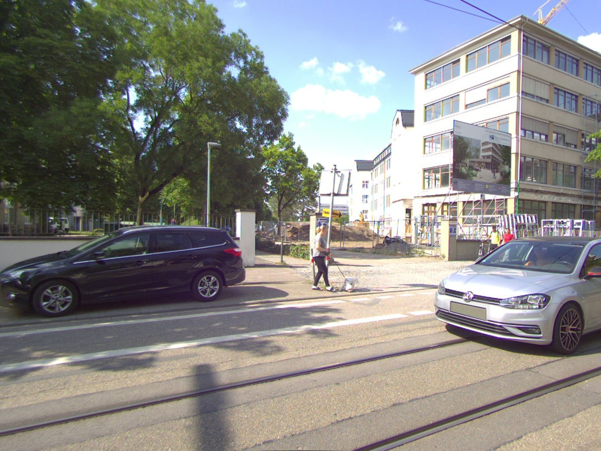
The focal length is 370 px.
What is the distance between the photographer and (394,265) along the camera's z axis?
1435 centimetres

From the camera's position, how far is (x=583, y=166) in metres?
43.9

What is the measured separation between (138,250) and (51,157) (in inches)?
571

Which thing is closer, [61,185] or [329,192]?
[329,192]

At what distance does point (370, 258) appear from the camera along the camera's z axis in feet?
54.6

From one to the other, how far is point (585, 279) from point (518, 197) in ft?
120

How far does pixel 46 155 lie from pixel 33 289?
1303 cm

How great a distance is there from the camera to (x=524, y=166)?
143ft

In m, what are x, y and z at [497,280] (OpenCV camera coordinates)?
(2.68, 0.72, 5.00)

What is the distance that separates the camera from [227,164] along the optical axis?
59.9 ft

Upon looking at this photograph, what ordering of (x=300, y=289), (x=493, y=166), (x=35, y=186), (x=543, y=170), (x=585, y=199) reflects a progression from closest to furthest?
(x=300, y=289), (x=35, y=186), (x=493, y=166), (x=543, y=170), (x=585, y=199)

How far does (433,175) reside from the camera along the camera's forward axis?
4884 cm

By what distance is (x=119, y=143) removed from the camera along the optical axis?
16.0 meters

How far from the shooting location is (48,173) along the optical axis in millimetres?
16935

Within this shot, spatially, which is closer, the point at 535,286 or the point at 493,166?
the point at 535,286

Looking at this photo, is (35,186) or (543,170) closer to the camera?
(35,186)

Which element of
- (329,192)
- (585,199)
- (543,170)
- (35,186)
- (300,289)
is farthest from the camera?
(585,199)

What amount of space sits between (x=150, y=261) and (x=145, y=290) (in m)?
0.55

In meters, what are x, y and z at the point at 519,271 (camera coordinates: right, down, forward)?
(3.05, 0.62, 5.11)

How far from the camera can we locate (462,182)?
19409 mm

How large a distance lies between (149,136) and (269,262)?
362 inches

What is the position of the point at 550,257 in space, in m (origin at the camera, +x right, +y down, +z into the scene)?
(4.48, 0.55, 6.58)

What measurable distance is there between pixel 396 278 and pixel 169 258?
6961 millimetres
